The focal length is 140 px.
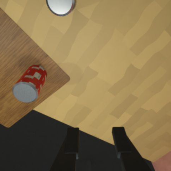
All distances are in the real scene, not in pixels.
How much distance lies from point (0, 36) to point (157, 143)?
2.576 ft

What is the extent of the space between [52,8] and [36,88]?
0.648 feet

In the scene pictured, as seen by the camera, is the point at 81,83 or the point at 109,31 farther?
the point at 81,83

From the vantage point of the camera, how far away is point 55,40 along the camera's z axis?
1.389ft

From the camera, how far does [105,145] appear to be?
171.2 cm

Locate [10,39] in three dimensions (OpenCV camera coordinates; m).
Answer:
(-0.222, -0.137, 0.417)

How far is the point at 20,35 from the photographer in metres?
0.411

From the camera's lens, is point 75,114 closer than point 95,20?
No

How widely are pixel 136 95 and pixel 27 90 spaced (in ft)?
1.264

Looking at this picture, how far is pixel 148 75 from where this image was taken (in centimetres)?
49.1

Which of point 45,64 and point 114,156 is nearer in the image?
point 45,64

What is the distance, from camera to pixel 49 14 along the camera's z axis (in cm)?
38.8

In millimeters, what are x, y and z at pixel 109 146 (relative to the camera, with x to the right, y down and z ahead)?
(301, 748, 1719)

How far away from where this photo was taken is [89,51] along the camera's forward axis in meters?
0.442

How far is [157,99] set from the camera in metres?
0.546

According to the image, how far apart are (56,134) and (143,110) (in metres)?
1.247

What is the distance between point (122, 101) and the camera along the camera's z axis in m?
0.547

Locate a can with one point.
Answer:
(30, 84)
